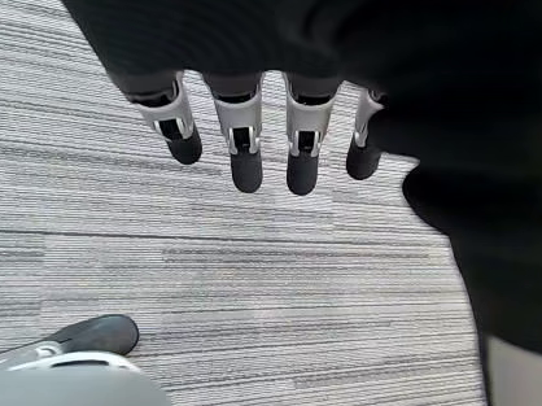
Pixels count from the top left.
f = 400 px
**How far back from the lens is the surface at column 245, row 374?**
53.6 cm

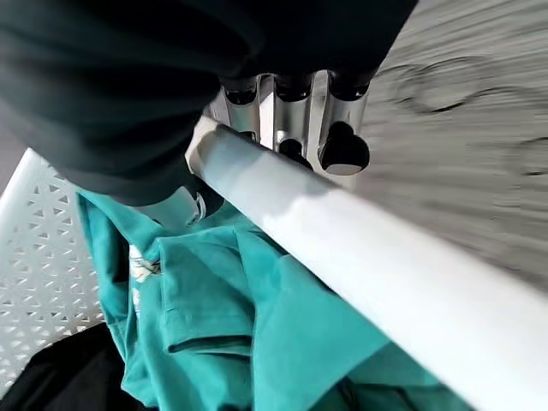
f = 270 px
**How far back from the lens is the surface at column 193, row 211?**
10.4 cm

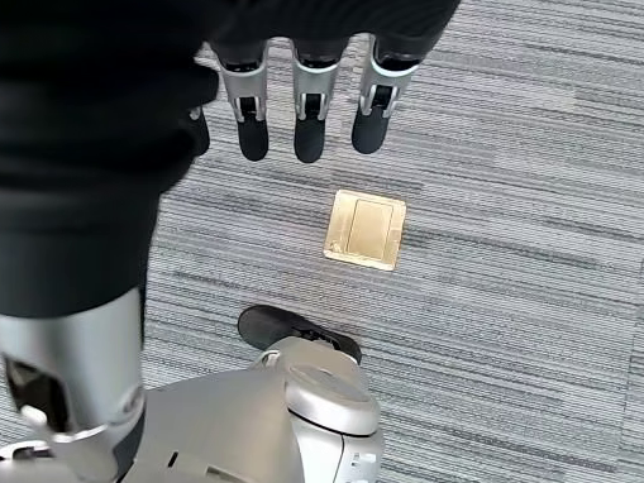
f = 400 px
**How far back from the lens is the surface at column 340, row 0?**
7.0 cm

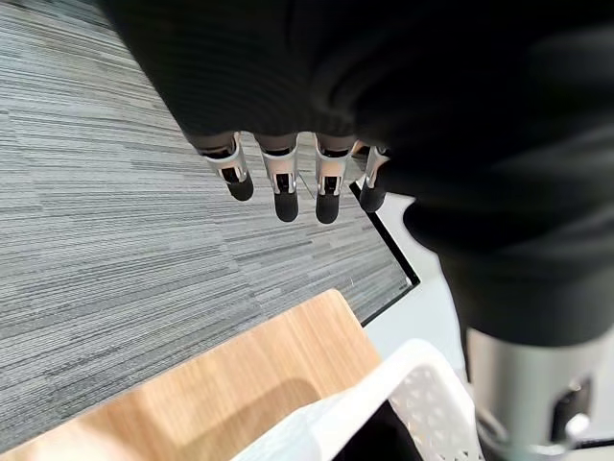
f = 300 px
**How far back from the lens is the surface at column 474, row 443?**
17.5 cm

